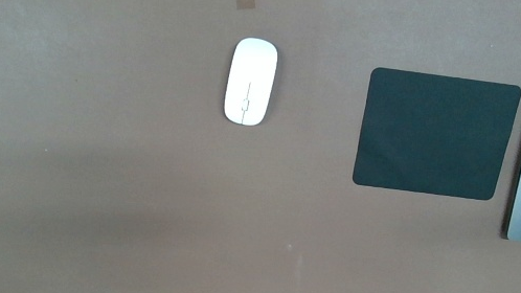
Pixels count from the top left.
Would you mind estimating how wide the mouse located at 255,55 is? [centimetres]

5.8

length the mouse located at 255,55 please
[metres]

0.113

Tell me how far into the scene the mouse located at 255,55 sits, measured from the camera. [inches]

20.9

